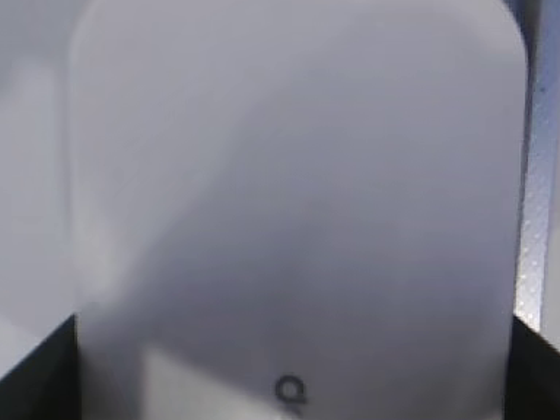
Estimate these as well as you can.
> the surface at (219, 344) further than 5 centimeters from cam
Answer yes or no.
Yes.
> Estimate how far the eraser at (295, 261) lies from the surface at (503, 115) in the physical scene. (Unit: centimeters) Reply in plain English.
The surface at (503, 115) and the eraser at (295, 261) are 3.4 centimeters apart.
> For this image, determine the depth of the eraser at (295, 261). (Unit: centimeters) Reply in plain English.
The eraser at (295, 261) lies at roughly 9.8 centimeters from the camera.
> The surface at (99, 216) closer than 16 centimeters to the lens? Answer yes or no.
Yes.
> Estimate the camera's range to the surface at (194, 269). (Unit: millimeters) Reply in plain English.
The surface at (194, 269) has a depth from the camera of 99 millimeters.
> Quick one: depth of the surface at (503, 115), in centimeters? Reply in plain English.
The surface at (503, 115) lies at roughly 9.6 centimeters from the camera.
